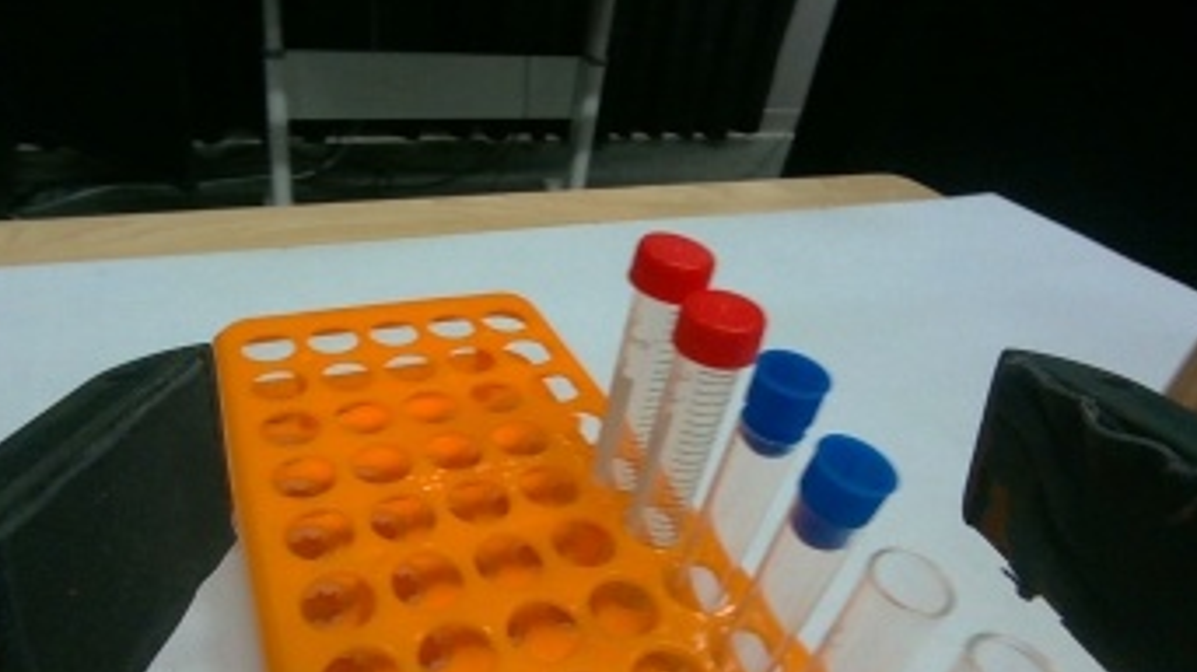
Would you mind estimating how wide the ribbed red cap at <670, 267> is?
(1) 0.039 meters
(2) 0.019 meters
Answer:
2
how far between the orange rack at <481, 635> and the ribbed red cap at <670, 267>
(1) 0.036 meters
(2) 0.022 meters
(3) 0.101 meters
(4) 0.061 meters
Answer:
3
